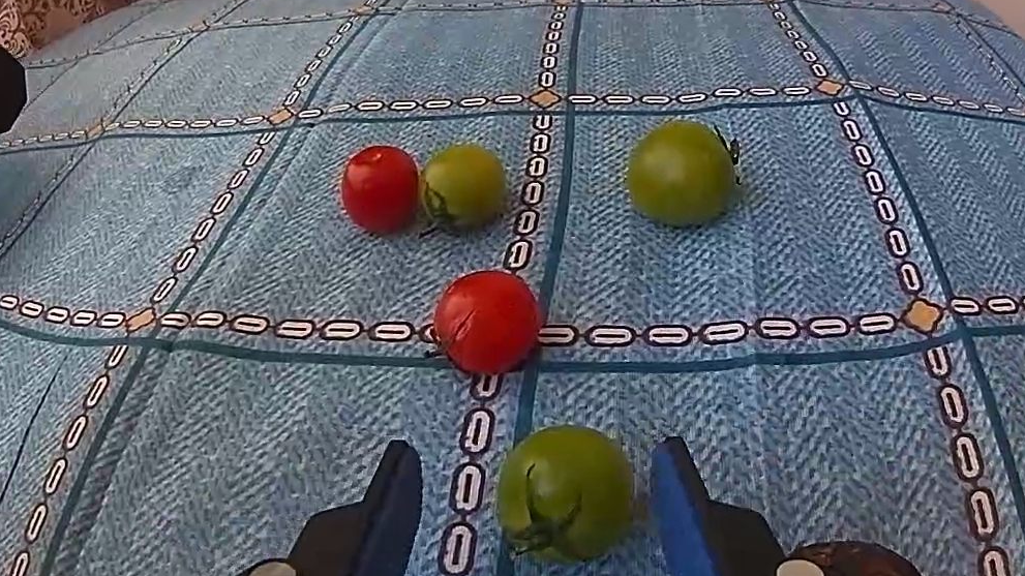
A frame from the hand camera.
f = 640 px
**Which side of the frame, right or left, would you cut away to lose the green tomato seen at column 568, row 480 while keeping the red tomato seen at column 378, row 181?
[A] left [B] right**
B

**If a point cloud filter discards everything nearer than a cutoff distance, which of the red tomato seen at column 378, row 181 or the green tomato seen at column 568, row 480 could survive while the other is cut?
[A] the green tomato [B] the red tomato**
B

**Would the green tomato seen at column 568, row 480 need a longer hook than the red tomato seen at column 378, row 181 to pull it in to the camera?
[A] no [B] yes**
A

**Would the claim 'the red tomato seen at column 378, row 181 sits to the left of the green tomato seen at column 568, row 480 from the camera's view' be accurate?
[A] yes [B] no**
A

